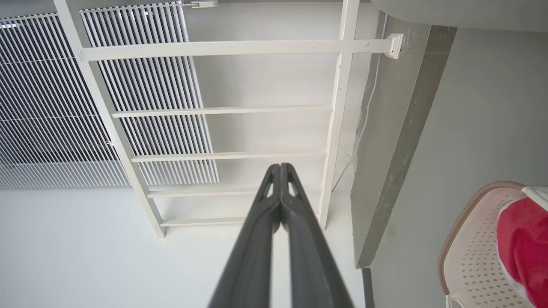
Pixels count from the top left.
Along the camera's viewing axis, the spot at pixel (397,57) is 66 cm out.
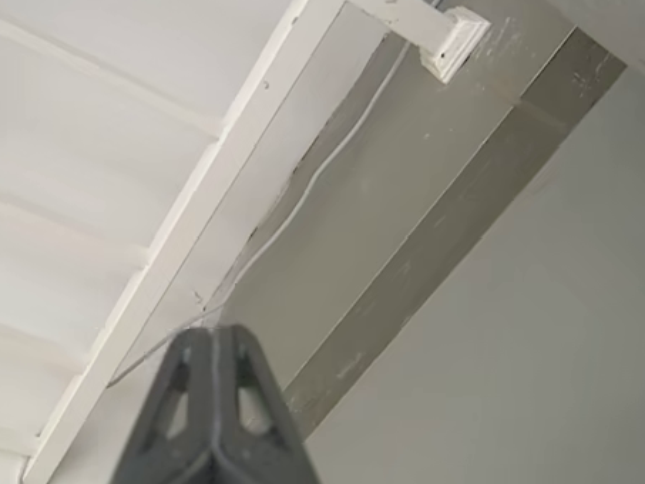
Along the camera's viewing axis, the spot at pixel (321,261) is 88 cm out.
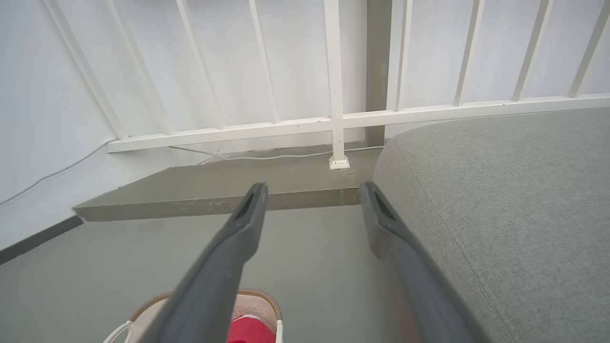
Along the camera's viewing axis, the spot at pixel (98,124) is 82 cm out.
